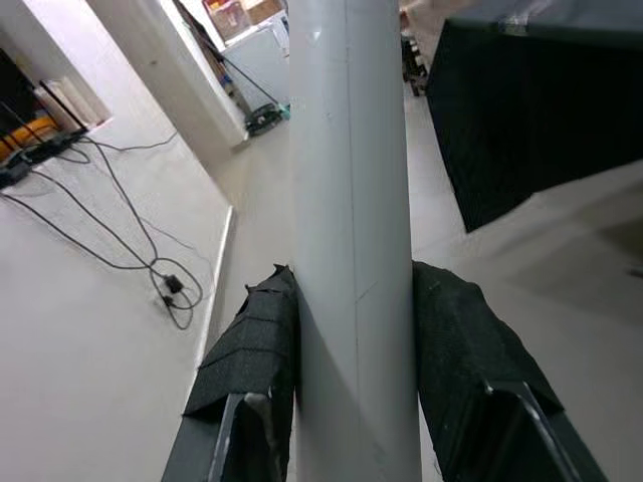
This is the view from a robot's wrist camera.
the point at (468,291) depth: 7.8 cm
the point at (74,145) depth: 123.7 cm
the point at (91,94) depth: 147.2 cm
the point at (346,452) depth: 8.1 cm
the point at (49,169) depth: 109.8 cm
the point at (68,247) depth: 104.0 cm
